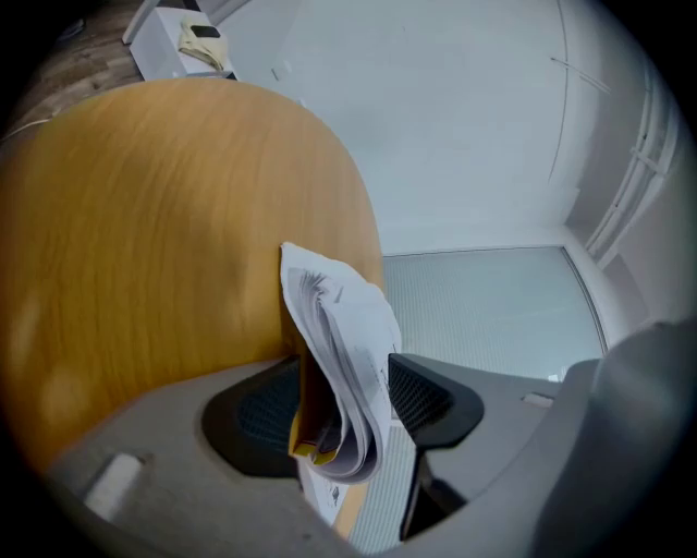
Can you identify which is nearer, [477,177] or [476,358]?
[476,358]

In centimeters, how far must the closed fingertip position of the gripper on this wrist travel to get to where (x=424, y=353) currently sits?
90.0

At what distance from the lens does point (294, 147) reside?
115mm

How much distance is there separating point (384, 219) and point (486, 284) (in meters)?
0.874

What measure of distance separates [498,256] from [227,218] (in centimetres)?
152.2

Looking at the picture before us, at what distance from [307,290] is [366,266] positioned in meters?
0.254

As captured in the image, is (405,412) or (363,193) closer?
(405,412)

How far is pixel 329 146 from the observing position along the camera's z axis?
7.36 inches

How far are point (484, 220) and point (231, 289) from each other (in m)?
1.580

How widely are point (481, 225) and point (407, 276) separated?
2.565ft

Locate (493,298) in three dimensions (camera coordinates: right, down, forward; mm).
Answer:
(945, 131, 843)

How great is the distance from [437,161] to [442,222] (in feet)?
1.550

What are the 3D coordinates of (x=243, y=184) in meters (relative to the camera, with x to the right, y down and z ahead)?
(-0.055, -0.050, 0.073)

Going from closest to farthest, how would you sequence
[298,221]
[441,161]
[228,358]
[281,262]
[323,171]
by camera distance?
[228,358], [281,262], [298,221], [323,171], [441,161]

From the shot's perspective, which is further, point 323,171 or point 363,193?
point 363,193

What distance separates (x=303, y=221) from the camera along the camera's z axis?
0.128m

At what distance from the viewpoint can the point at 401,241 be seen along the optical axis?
131.2 centimetres

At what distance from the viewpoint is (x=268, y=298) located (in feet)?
0.293

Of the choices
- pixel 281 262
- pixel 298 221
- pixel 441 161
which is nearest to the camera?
pixel 281 262

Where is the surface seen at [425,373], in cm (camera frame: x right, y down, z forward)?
(3.4, 4.1, 6.1)

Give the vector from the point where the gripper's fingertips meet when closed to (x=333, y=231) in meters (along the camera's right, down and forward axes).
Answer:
(-0.023, -0.108, 0.079)

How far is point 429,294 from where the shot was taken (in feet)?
3.282

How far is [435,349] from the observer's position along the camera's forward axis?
2.652 feet

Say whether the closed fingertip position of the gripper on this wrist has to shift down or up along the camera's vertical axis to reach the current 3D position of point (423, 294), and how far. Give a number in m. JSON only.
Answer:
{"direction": "down", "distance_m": 0.059}

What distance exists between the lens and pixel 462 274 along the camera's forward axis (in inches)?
39.63

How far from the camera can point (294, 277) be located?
10.1 cm

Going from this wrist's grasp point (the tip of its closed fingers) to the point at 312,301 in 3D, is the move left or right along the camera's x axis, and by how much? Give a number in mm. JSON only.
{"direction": "left", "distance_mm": 29}
